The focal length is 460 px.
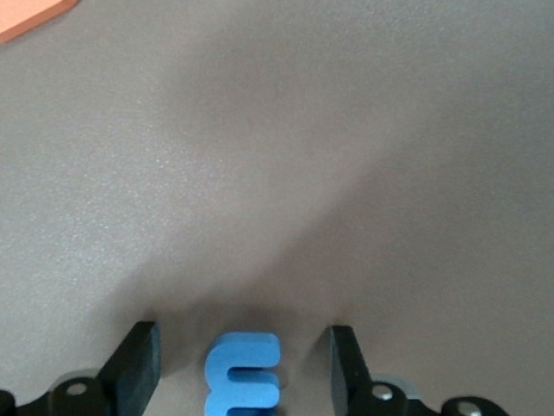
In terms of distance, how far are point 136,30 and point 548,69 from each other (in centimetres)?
13.1

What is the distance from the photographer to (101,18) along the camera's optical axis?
0.140 meters

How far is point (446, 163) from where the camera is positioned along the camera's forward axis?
5.85 inches

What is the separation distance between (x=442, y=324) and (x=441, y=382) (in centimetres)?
2.0

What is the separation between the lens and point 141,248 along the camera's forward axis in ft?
0.494

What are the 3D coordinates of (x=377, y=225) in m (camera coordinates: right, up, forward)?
(0.033, -0.006, 0.151)

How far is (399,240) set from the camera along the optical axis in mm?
152

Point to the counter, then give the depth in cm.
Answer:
[388, 109], 14.6 cm

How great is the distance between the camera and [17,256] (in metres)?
0.150

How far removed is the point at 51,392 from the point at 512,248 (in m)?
0.142

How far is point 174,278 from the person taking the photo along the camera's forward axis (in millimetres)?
152

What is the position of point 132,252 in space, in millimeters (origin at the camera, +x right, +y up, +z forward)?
(-47, -14, 151)

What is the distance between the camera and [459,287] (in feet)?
0.507

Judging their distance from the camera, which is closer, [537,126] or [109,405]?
[109,405]

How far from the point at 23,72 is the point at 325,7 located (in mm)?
97

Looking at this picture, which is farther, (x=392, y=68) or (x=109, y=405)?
(x=392, y=68)

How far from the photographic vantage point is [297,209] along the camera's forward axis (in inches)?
5.89
